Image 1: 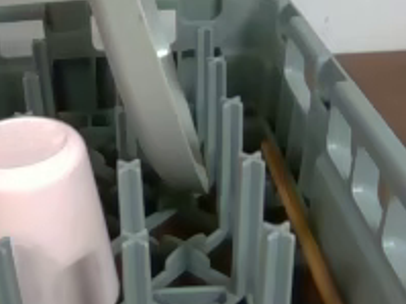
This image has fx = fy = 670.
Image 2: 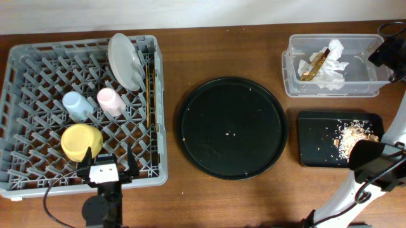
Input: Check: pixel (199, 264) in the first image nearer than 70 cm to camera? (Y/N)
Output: Y
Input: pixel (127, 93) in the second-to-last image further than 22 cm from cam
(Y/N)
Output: Y
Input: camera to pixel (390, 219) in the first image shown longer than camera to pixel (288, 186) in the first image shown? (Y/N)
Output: N
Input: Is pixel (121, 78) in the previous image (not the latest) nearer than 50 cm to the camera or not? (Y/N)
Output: Y
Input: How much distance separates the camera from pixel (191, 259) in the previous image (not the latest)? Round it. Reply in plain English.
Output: Approximately 35 cm.
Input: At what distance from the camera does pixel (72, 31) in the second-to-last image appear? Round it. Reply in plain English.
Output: That's 47 cm.
